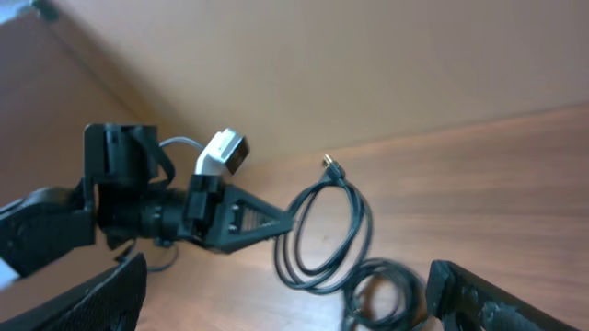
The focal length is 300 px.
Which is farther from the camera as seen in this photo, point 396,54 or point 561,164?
point 396,54

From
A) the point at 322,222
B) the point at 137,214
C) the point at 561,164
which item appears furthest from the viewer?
the point at 322,222

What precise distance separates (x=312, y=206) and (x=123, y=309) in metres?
0.65

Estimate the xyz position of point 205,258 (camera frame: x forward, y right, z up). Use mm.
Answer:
(825, -238, -262)

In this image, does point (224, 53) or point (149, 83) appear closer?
point (224, 53)

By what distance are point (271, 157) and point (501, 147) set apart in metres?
0.66

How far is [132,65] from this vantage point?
0.97m

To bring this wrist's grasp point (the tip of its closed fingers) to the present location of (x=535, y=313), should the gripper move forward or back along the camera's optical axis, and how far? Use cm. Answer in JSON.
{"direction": "back", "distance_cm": 3.3}

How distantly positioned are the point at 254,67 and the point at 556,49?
0.59 m

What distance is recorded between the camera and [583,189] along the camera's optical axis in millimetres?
412

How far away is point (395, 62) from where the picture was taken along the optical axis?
59.4 cm

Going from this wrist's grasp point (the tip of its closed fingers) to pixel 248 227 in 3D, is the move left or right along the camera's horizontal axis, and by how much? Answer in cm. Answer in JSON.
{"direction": "left", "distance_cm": 4.3}

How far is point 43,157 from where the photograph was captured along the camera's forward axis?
2.684 ft

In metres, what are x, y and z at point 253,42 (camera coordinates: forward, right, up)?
(0.704, -0.090, 0.288)

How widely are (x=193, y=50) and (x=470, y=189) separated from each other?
2.405ft

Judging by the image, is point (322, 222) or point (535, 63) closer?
point (535, 63)

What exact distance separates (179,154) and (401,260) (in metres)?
0.85

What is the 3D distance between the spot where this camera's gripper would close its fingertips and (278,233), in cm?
20.2

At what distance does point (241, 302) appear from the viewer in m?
0.62

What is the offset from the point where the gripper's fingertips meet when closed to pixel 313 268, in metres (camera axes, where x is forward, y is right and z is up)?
(0.489, 0.043, -0.168)

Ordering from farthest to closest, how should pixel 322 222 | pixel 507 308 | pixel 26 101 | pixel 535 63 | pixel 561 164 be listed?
pixel 26 101, pixel 322 222, pixel 535 63, pixel 561 164, pixel 507 308

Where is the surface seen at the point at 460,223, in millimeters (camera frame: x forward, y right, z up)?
(477, 272, -96)

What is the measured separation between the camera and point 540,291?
358 mm

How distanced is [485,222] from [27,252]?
0.57 m

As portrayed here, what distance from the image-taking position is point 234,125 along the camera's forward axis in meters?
0.97

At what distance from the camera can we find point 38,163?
0.81 metres

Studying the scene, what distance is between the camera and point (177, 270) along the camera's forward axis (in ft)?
2.83
